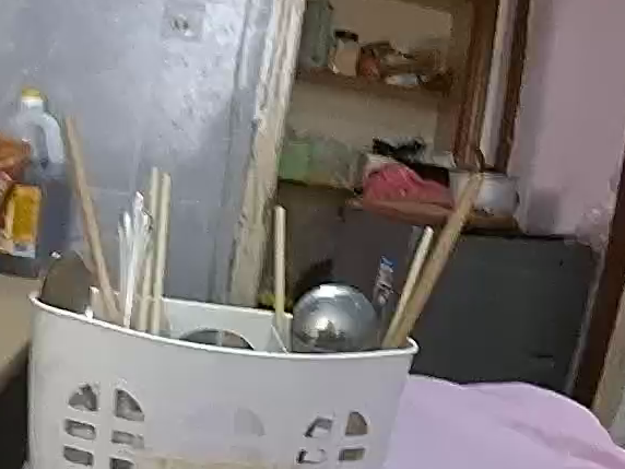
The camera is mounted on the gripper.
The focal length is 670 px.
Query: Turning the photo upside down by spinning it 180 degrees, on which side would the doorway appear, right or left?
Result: Left
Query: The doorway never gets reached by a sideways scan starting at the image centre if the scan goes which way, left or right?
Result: Left
